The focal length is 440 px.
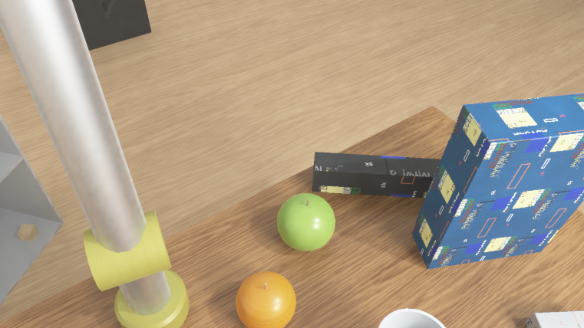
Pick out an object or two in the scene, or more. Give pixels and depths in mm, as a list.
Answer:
- box (518, 175): 440 mm

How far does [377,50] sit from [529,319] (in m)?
1.885

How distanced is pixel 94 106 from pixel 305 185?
0.376 metres

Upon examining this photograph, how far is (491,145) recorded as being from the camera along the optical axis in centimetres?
39.8

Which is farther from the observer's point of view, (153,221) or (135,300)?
(135,300)

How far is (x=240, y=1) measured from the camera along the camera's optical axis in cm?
252.6

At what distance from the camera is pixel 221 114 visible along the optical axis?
184.4 cm

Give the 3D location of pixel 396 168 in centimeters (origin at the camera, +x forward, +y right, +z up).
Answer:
(61.0, 14.4, -0.7)

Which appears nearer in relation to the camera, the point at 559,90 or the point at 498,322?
the point at 498,322

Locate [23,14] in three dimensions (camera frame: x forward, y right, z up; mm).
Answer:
(263, -158, 88)

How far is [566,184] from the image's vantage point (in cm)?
46.9

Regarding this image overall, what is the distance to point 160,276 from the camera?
17.47 inches

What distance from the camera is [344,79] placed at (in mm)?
2044

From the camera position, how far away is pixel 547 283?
0.548 metres

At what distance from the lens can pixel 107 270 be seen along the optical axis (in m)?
0.382

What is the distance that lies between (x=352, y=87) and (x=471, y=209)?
158.3cm

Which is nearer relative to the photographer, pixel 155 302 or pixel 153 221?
pixel 153 221

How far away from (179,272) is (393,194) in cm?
31.1
